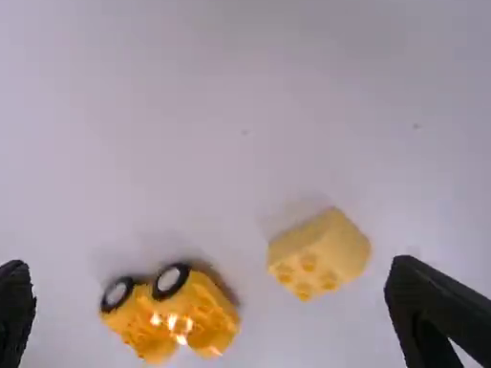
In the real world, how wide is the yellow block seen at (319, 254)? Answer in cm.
Approximately 5.3 cm.
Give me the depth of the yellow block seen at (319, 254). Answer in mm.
Approximately 193 mm.
